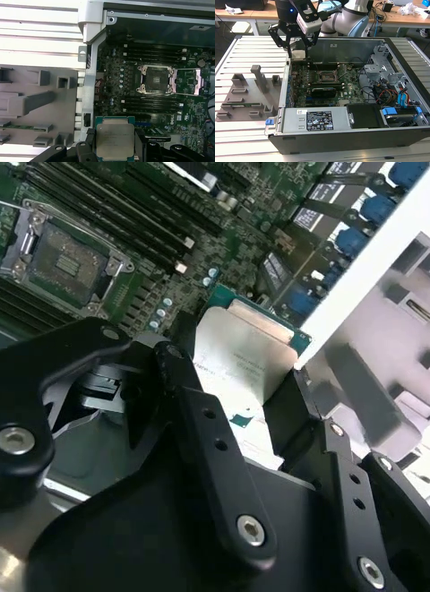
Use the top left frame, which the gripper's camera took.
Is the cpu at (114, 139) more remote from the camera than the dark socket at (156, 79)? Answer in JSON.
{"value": false}
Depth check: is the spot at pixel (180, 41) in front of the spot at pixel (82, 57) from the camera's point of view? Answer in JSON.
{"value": false}
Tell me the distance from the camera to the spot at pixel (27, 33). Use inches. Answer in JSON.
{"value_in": 13.7}
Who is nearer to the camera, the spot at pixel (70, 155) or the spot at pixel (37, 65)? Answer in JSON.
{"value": "spot at pixel (70, 155)"}
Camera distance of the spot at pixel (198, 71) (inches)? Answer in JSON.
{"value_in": 11.6}
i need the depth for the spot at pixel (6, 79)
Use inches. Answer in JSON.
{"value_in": 13.5}
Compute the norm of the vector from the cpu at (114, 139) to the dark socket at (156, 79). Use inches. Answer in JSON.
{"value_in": 9.5}
